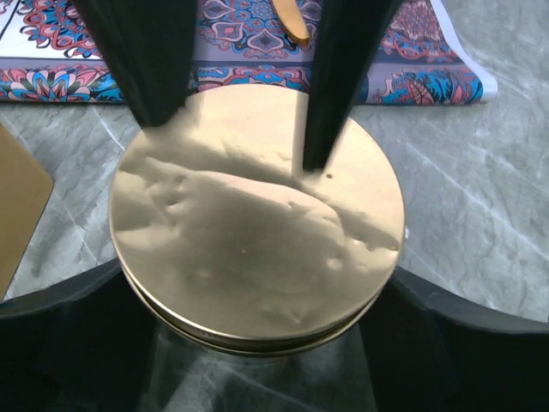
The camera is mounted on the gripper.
camera range to the round gold lid located at (250, 249) ... 7.8 centimeters
camera range to the patterned paper sheet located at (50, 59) ... 21.0 centimeters
the patterned paper sheet left or right of hand ... left
